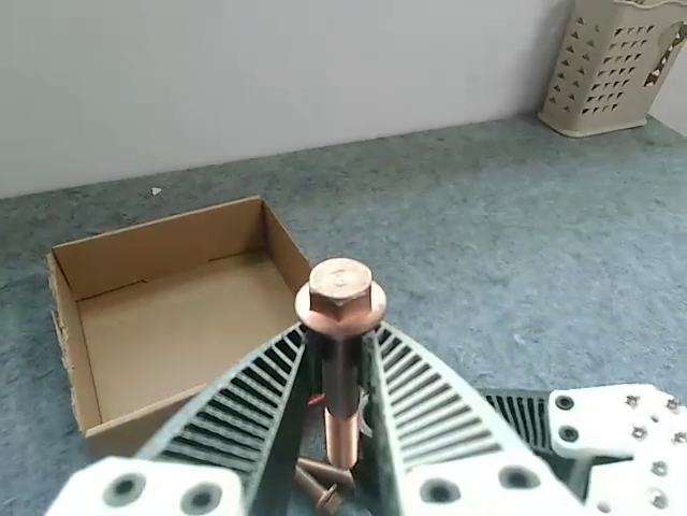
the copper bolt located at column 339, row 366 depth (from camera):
0.12 metres
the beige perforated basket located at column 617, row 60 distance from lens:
0.61 metres
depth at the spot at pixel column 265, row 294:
0.37 metres
